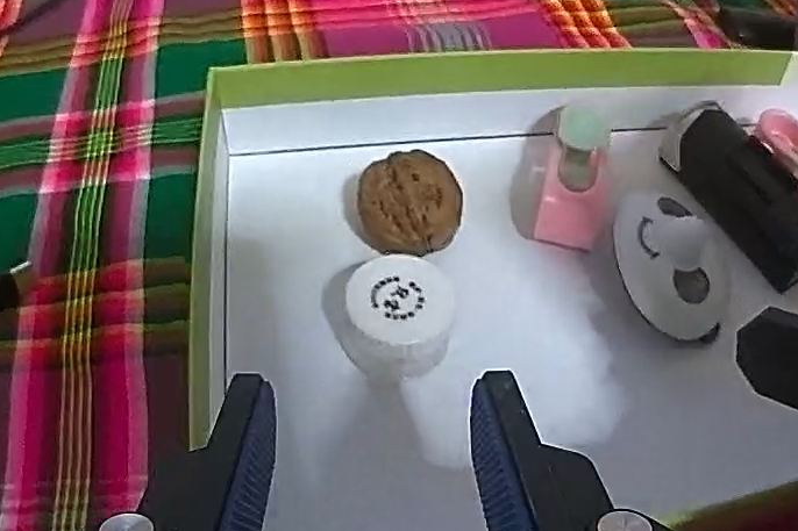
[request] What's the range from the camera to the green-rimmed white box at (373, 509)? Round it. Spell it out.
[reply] fifteen centimetres
